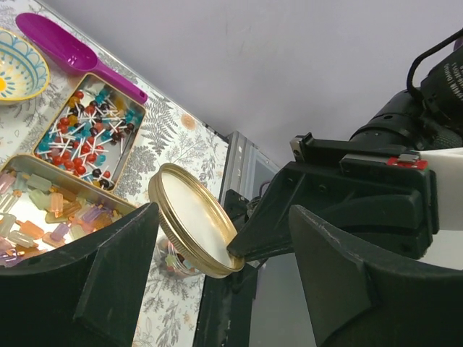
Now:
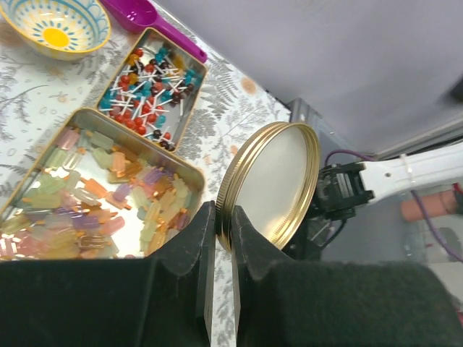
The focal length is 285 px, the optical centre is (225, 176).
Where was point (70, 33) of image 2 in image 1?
[7, 78]
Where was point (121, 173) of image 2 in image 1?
[59, 213]
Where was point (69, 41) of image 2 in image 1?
[5, 85]
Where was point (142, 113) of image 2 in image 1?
[82, 153]
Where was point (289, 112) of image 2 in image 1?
[227, 145]
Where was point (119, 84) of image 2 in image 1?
[58, 126]
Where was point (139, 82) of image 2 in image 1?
[79, 124]
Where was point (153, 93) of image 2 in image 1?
[93, 134]
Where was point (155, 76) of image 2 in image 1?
[95, 118]
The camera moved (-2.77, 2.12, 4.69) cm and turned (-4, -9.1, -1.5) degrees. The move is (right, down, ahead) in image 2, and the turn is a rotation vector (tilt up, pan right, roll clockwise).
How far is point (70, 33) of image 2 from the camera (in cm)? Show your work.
In image 1: (7, 78)
Lens distortion: small
Without the rotation = (7, 78) rotated by (4, 9.1, 1.5) degrees = (70, 61)
Parallax in y = 61 - 33 = 28 px
Pixels from centre = 61 - 176 = -115 px
Depth = (focal length * move down - pixels from centre * move ahead) / parallax = (285 * 2.12 - (-115) * 4.69) / 28 = (604.2 - (-539.35)) / 28 = 1143.55 / 28 = 40.8 cm
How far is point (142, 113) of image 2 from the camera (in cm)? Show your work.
In image 1: (82, 153)
Lens distortion: small
Without the rotation = (82, 153) rotated by (4, 9.1, 1.5) degrees = (135, 132)
Parallax in y = 132 - 113 = 19 px
Pixels from centre = 132 - 176 = -44 px
Depth = (focal length * move down - pixels from centre * move ahead) / parallax = (285 * 2.12 - (-44) * 4.69) / 19 = (604.2 - (-206.36)) / 19 = 810.56 / 19 = 42.7 cm
